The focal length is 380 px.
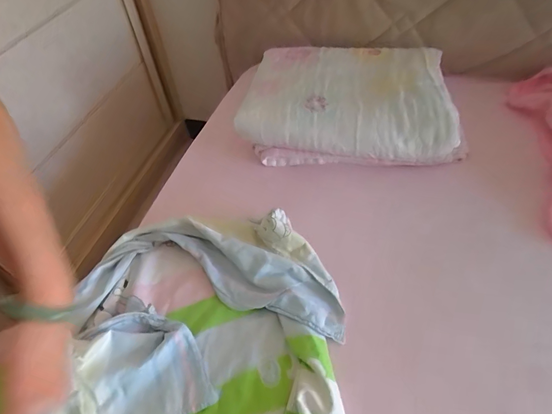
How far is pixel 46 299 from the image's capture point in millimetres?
317

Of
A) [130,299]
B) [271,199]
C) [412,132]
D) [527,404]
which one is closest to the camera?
[527,404]

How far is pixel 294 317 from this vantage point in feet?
1.720

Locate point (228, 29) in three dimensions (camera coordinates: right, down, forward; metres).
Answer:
(-0.138, -0.517, 1.107)

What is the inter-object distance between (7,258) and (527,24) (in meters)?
1.061

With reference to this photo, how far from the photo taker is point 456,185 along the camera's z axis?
0.693 meters

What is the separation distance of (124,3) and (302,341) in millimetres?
1077

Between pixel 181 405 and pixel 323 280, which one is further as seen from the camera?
pixel 323 280

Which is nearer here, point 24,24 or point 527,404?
point 527,404

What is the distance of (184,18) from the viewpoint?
110.7 cm

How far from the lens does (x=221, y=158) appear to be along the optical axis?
0.750m

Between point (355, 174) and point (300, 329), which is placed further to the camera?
point (355, 174)

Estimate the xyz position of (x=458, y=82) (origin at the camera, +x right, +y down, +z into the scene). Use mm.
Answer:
(445, -305, 928)

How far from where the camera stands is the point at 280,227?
0.569 meters

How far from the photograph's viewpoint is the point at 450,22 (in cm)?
85.3

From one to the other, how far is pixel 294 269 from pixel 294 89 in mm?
369

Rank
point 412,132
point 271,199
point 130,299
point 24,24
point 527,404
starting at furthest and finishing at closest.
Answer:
1. point 24,24
2. point 271,199
3. point 412,132
4. point 130,299
5. point 527,404

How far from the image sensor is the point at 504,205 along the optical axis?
0.691 meters

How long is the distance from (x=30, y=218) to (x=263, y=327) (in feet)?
1.092

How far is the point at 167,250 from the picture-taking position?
653mm

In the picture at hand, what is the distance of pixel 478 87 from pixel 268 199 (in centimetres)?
58.4

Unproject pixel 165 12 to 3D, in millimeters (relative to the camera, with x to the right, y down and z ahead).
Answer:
(-329, -579, 1133)

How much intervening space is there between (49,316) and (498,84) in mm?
980
